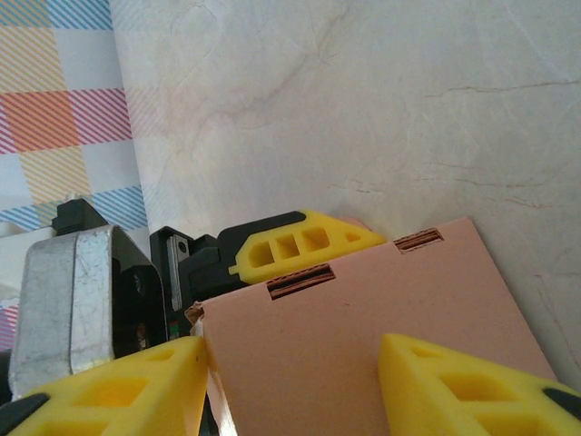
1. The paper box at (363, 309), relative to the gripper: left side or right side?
right
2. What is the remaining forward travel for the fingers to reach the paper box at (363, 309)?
1 cm
